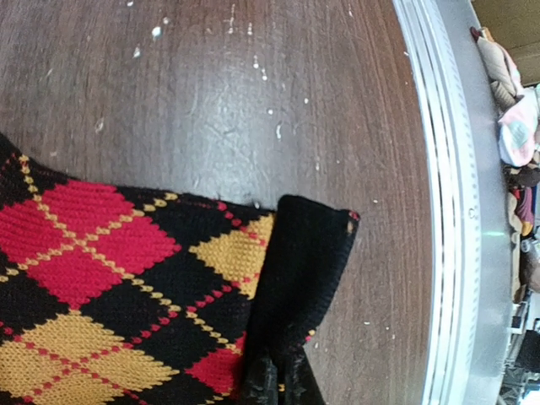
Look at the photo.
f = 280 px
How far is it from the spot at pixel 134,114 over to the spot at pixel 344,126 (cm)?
about 9.6 cm

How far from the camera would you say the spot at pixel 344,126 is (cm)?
about 13.3 cm

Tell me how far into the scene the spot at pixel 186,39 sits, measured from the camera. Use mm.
about 87 mm

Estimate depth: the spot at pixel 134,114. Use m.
about 0.077 m

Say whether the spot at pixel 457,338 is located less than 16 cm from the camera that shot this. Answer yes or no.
no

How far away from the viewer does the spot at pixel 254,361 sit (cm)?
about 7.9 cm

